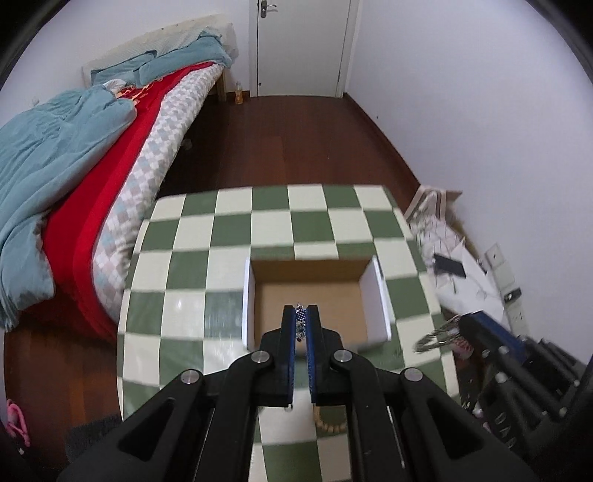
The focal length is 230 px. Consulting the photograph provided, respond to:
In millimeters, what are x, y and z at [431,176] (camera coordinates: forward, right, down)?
(1020, 716, -403)

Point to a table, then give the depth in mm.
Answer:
(230, 230), 414 mm

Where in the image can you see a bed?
[74,178]

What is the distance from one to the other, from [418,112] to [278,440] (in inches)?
58.03

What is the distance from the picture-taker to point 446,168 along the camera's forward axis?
2.903 ft

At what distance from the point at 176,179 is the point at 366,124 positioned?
150.9cm

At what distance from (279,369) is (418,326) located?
34.9 centimetres

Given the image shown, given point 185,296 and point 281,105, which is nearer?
point 185,296

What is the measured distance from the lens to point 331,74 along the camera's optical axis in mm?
1713

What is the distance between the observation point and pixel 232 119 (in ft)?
5.08

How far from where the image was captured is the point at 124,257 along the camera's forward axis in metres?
0.38

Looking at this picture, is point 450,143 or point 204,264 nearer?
point 204,264

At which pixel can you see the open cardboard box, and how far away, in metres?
[311, 297], 0.355 metres

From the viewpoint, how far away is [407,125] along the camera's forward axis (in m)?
1.12

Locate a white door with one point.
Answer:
[300, 45]

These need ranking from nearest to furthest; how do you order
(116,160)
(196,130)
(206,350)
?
(206,350)
(116,160)
(196,130)

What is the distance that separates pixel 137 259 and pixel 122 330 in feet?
0.47

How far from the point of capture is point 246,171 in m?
1.19

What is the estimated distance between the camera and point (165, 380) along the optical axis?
0.26 meters

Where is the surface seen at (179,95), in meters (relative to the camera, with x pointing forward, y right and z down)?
(0.784, -0.565, -0.747)

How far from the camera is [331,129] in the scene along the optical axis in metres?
1.53

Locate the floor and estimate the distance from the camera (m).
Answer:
(297,141), 1.393 m

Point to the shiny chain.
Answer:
(437, 336)
